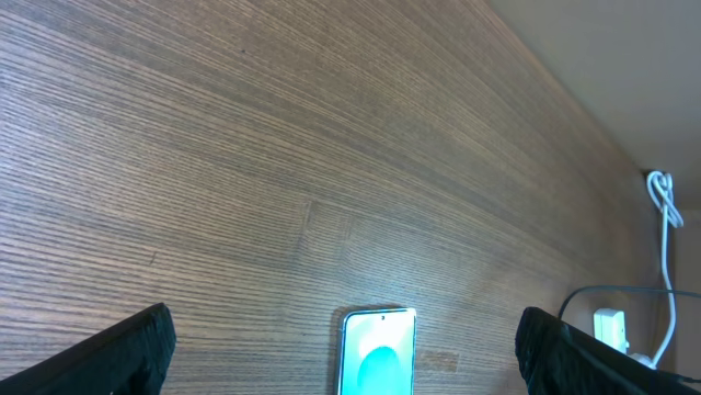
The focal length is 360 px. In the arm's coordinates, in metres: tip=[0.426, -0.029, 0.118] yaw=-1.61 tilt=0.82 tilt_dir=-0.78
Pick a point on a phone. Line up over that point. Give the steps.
Phone: pixel (378, 330)
Where the gripper would land: (212, 278)
Error right in the image ≈ 0.119 m
Error up in the image ≈ -0.044 m
Image right, in the arm's axes = (cos(yaw), sin(yaw)) = (cos(-1.61), sin(-1.61)) = (-0.039, -0.999)
Image up, in the arm's axes = (-sin(yaw), cos(yaw)) = (0.999, -0.039)
Move = error right × image right + error up × image up = 0.119 × (-0.039, -0.999) + (-0.044) × (0.999, -0.039) = (-0.049, -0.117) m
Target = tip + move = (0.426, -0.029) + (-0.049, -0.117) = (0.377, -0.146) m
Length of the move = √((-0.049)² + (-0.117)²) = 0.127 m
Lined up before moving (within 0.02 m)? 0.127 ≥ 0.02, so no
